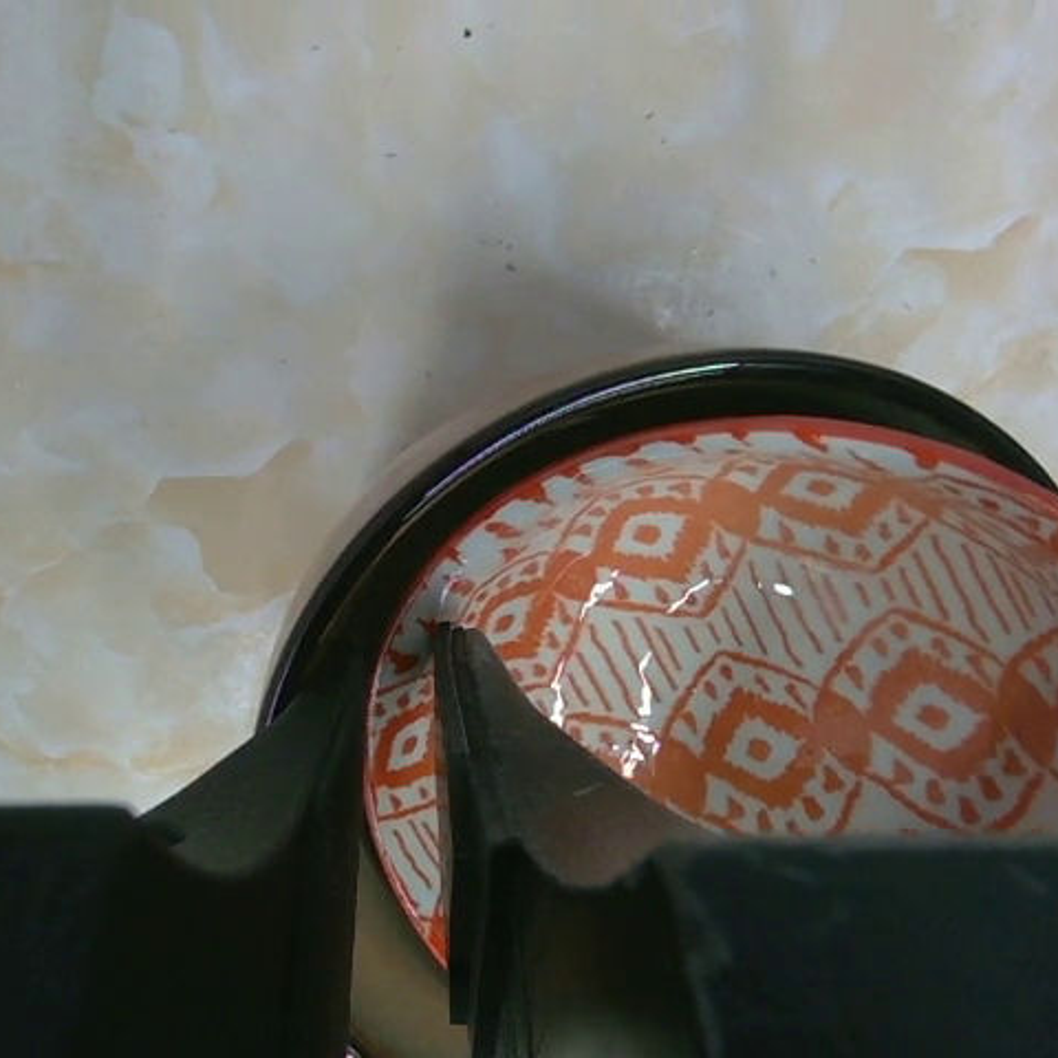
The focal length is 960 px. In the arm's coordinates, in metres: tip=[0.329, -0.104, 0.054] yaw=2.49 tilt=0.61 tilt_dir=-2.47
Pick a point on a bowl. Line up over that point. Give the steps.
Bowl: at (814, 618)
Going straight down, the gripper lands at: (377, 572)
Error right in the picture ≈ 0.058 m
Error up in the picture ≈ 0.009 m (measured in the arm's xy plane; from this camera angle, the point appears below the landing spot)
Picture right, in the arm's axes = (cos(yaw), sin(yaw)) = (cos(2.49), sin(2.49)) = (-0.795, 0.606)
Picture up, in the arm's axes = (-sin(yaw), cos(yaw)) = (-0.606, -0.795)
Move = error right × picture right + error up × picture up = 0.058 × (-0.795, 0.606) + 0.009 × (-0.606, -0.795) = (-0.052, 0.028) m
Target = tip + move = (0.329, -0.104) + (-0.052, 0.028) = (0.277, -0.076) m
Length of the move = √((-0.052)² + 0.028²) = 0.059 m
Lined up before moving (within 0.02 m)? 0.059 ≥ 0.02, so no
